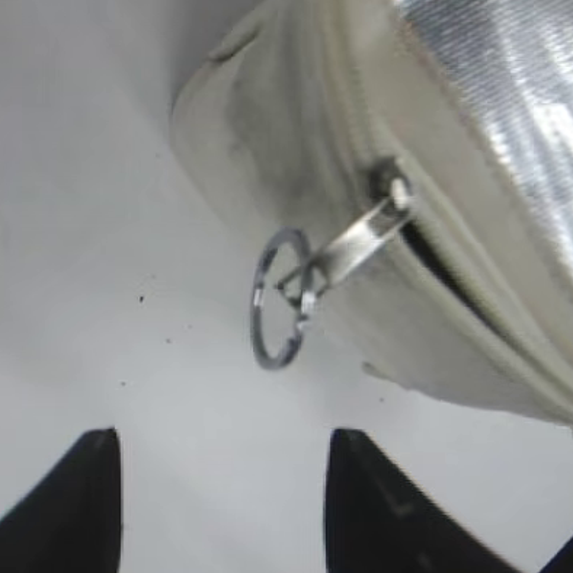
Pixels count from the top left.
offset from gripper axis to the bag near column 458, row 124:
4.4 centimetres right / 5.6 centimetres up.
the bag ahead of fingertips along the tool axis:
3.8 centimetres.
